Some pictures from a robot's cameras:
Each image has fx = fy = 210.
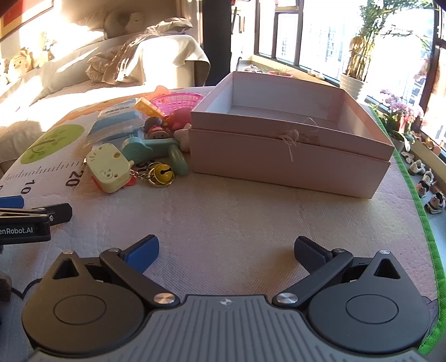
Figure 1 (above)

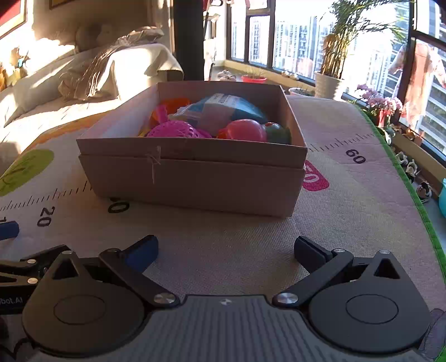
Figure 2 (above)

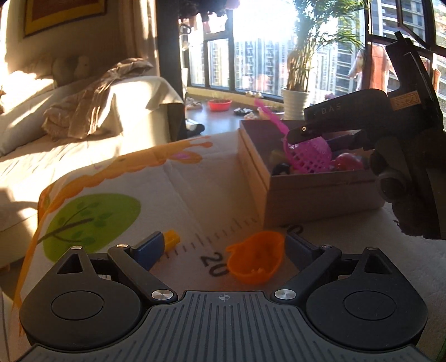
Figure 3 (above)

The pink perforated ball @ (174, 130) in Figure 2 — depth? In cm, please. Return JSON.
{"estimate_cm": 18.1}

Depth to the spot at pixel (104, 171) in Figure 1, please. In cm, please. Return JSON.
{"estimate_cm": 18.6}

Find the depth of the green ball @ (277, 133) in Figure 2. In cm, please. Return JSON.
{"estimate_cm": 19.2}

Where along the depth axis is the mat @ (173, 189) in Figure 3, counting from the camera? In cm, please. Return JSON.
{"estimate_cm": 30.3}

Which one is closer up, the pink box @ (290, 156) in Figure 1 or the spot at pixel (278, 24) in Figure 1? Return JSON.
{"estimate": "pink box @ (290, 156) in Figure 1"}

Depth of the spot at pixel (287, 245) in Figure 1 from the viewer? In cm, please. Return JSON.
{"estimate_cm": 15.5}

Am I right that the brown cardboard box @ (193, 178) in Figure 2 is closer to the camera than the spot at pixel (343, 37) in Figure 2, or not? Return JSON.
{"estimate": true}

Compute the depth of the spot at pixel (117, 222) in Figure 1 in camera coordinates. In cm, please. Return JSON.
{"estimate_cm": 16.8}

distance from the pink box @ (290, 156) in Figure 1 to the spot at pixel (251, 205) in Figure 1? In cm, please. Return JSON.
{"estimate_cm": 5.7}

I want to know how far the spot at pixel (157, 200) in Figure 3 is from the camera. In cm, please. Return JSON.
{"estimate_cm": 28.3}

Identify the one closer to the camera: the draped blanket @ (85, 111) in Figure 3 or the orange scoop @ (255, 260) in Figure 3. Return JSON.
{"estimate": "orange scoop"}

